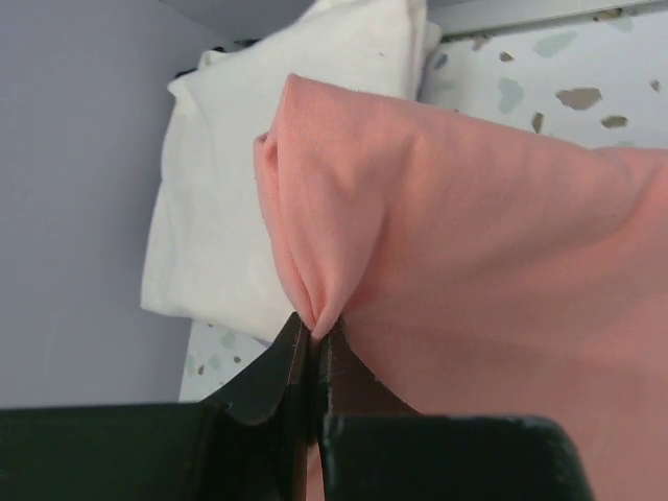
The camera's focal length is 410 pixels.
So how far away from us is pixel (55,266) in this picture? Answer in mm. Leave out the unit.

365

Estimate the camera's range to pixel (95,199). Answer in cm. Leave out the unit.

37.8

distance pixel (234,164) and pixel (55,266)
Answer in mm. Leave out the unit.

211

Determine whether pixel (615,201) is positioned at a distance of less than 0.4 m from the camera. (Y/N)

Y

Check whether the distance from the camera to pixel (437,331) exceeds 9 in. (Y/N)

N

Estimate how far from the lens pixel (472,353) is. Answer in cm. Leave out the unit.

17.5

